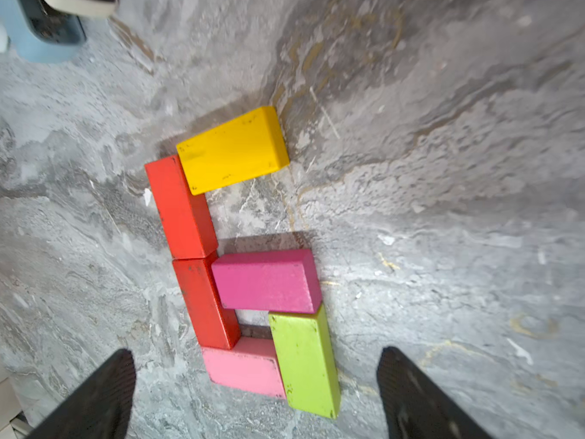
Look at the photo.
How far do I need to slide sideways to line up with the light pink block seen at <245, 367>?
Looks like 1 cm left.
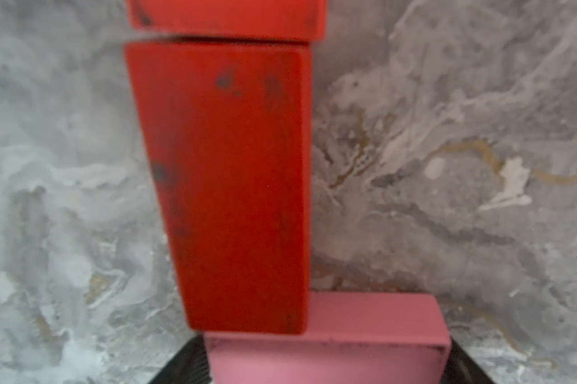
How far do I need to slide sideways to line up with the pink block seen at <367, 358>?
Looks like 1 cm right.
